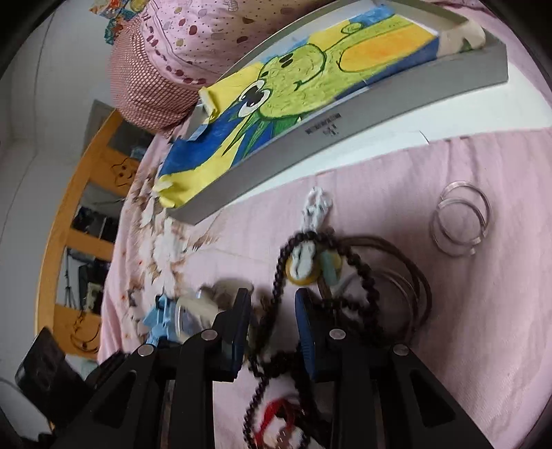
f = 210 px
> What depth would a depth sensor at the camera report for the spot at 314,269, in cm?
Approx. 10 cm
> How much distance lies between the spot at 106,276 and the spot at 314,269, point to point, in cm?
Approx. 205 cm
> Range to the spot at 106,276, in cm?
Approx. 146 cm
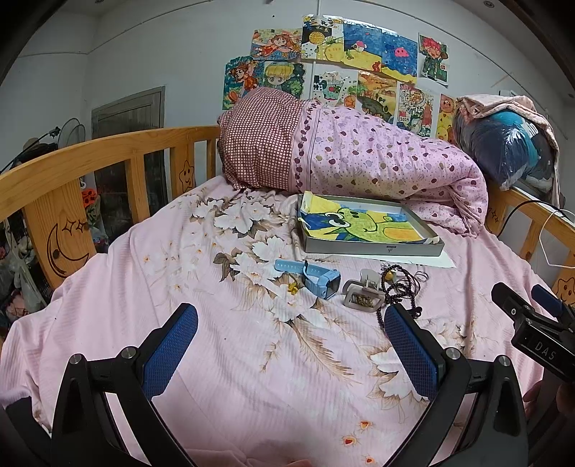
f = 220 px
> What depth would a depth sensor at the camera report for the spot at 465,160, in cm?
Approx. 49 cm
> How much distance lies between the spot at 131,331 and the spot at 180,373, point to point, in cm?
Approx. 9 cm
> Range to the spot at 124,296, in cm?
Approx. 24 cm
